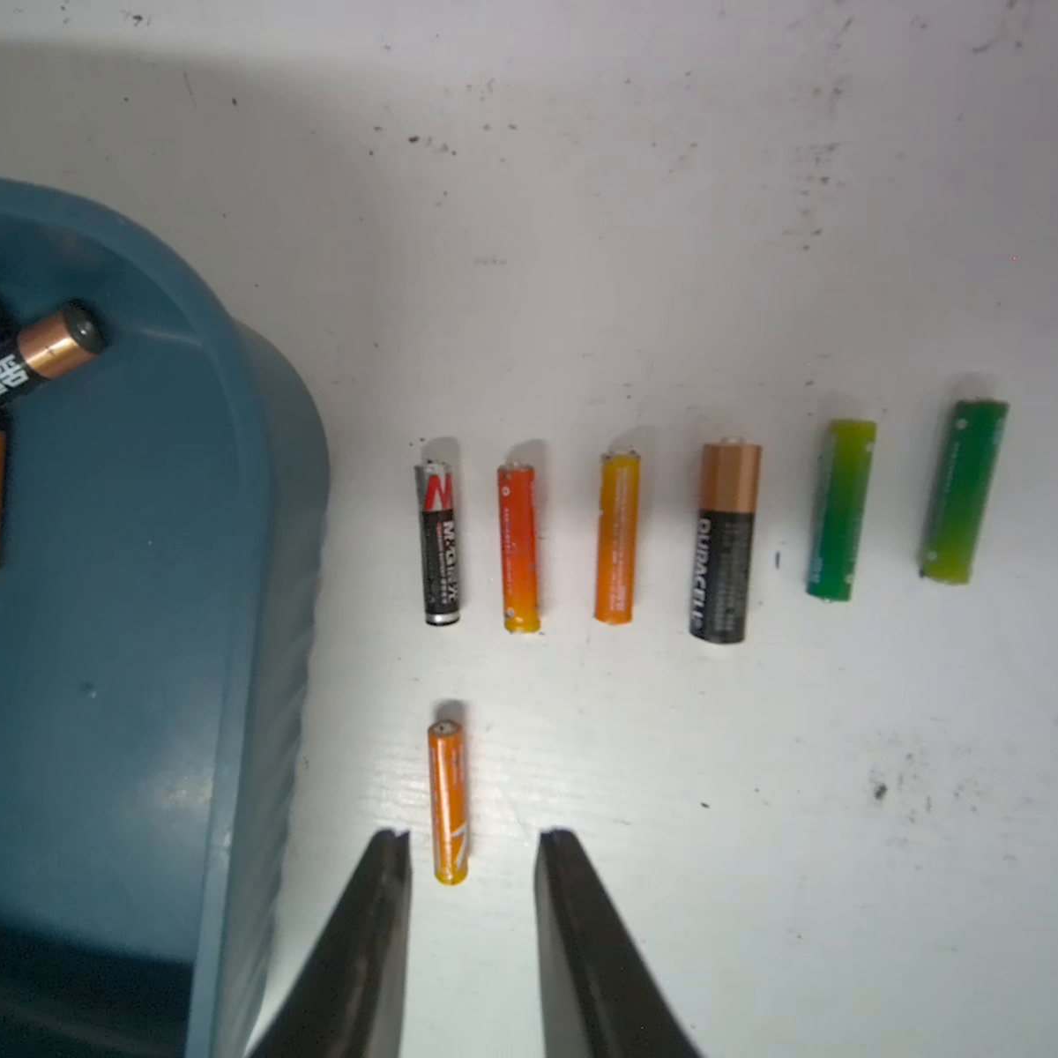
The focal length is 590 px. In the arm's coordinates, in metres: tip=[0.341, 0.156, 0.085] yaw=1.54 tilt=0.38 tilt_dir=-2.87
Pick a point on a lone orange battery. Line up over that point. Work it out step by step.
Lone orange battery: pixel (449, 800)
Where the gripper would land: (491, 684)
Offset right in the picture ~ -0.011 m
Offset up in the picture ~ -0.029 m
Picture right, in the arm's axes = (cos(yaw), sin(yaw)) = (cos(1.54), sin(1.54)) = (0.031, 1.000)
Picture up, in the arm's axes = (-sin(yaw), cos(yaw)) = (-1.000, 0.031)
Move = offset right * picture right + offset up * picture up = -0.011 * (0.031, 1.000) + (-0.029) * (-1.000, 0.031) = (0.029, -0.012) m
Target = tip + move = (0.341, 0.156) + (0.029, -0.012) = (0.370, 0.144) m
Distance to move = sqrt(0.029**2 + (-0.012)**2) = 0.031 m
Lined up before the move (within 0.02 m)? 0.031 >= 0.02, so no
